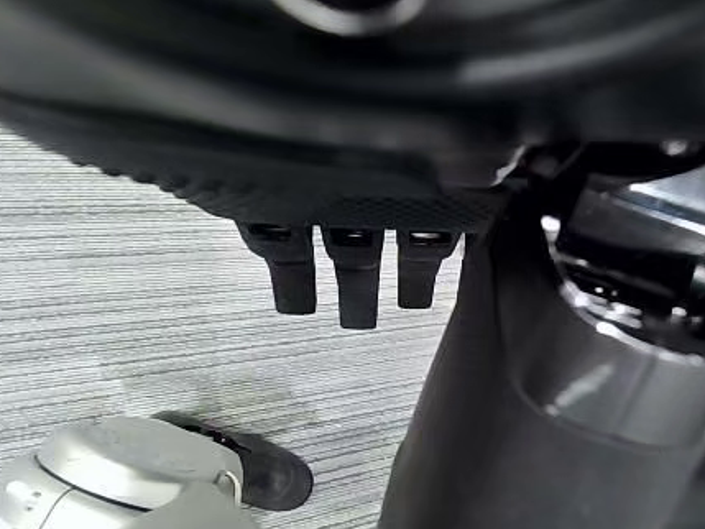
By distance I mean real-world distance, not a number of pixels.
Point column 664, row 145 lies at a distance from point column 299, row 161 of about 45 millimeters.
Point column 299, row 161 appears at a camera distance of 65 millimeters.
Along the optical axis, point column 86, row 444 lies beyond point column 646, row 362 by 213 millimeters.
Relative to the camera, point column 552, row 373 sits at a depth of 62 millimeters.
